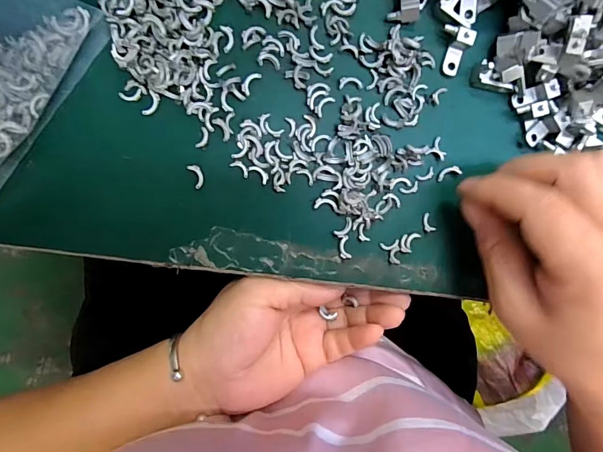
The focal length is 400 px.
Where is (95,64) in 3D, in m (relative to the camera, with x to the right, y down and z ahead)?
(-0.106, -0.083, 0.204)

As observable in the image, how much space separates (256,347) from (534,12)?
0.759 ft

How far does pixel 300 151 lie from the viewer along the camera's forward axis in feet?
0.716

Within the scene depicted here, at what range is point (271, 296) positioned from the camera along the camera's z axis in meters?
0.228

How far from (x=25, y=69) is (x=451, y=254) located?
244 mm

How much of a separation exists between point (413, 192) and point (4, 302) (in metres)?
1.104

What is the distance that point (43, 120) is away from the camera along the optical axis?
201 millimetres

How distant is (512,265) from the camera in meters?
0.191

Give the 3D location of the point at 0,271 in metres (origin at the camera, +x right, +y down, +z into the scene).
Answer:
(-0.713, 0.107, 0.936)

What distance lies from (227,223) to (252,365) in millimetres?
85

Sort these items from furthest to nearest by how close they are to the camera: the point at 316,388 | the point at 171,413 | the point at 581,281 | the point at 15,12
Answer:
the point at 316,388, the point at 171,413, the point at 15,12, the point at 581,281

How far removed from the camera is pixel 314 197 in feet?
0.731

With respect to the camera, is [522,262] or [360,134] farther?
[360,134]

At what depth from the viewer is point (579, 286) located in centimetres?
16.2

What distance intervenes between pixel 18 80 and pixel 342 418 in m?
0.244

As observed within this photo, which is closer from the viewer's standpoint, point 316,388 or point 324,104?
point 324,104

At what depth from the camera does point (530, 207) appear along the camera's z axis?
17.3cm

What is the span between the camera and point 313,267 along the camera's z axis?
229mm

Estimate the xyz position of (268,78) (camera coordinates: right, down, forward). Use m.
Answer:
(-0.018, -0.080, 0.214)

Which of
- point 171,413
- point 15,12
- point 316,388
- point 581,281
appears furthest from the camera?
point 316,388

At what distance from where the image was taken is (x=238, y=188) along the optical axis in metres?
0.219

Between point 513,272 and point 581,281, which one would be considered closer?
point 581,281
